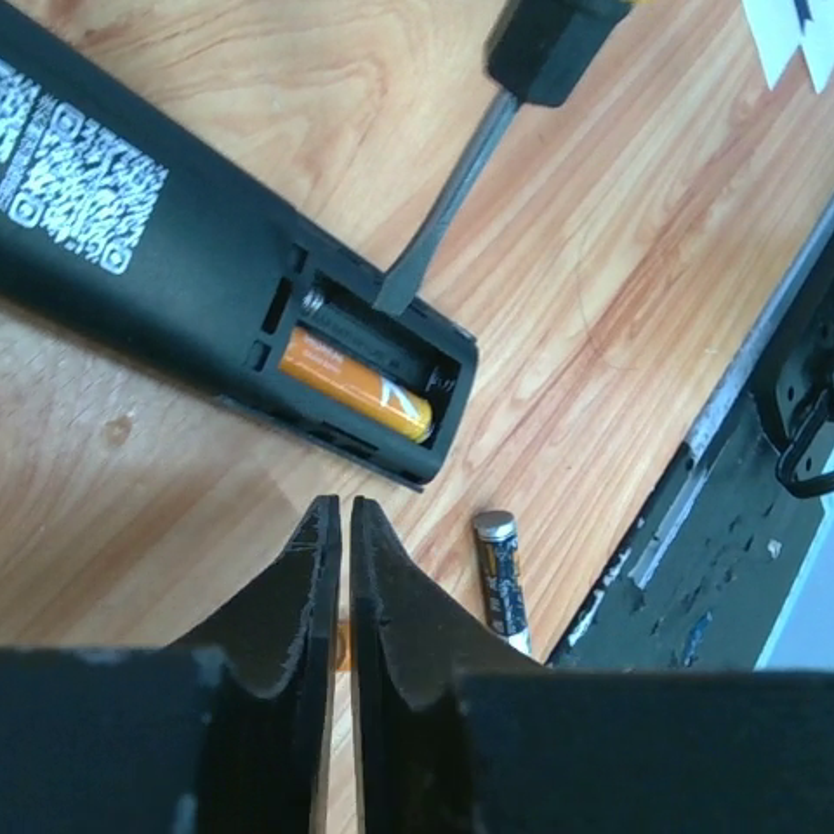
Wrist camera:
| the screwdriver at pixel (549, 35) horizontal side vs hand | right |
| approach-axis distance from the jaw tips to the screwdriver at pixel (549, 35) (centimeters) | 1.2 |
